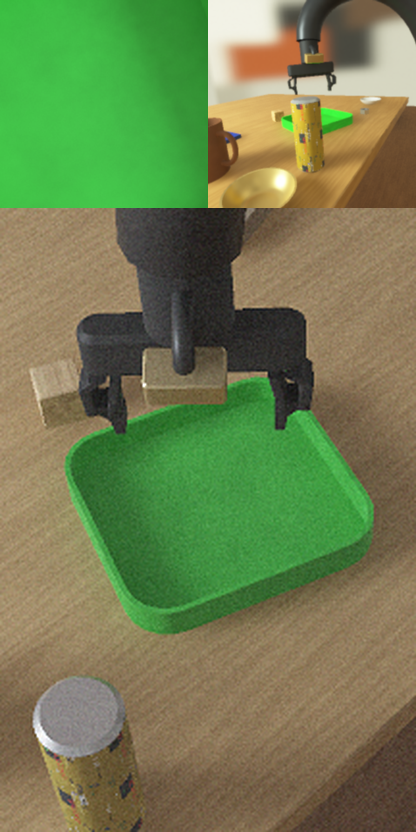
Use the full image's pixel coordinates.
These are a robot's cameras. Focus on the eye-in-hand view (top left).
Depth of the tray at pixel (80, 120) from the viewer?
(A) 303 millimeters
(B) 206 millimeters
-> (B) 206 millimeters
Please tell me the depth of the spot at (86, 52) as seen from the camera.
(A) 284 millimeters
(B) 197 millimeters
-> (B) 197 millimeters
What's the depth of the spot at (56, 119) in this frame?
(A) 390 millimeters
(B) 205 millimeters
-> (B) 205 millimeters
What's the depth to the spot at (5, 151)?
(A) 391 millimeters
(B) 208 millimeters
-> (B) 208 millimeters
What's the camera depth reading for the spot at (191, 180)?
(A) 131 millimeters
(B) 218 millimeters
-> (B) 218 millimeters
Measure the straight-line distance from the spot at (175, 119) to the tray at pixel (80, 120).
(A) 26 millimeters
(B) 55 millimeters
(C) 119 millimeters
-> (B) 55 millimeters
